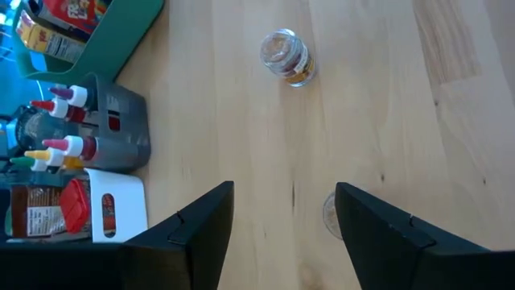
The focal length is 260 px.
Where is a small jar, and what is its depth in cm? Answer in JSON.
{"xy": [286, 57], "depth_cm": 23.8}
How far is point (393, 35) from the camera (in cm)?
24.2
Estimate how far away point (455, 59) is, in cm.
21.4
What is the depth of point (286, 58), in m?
0.238
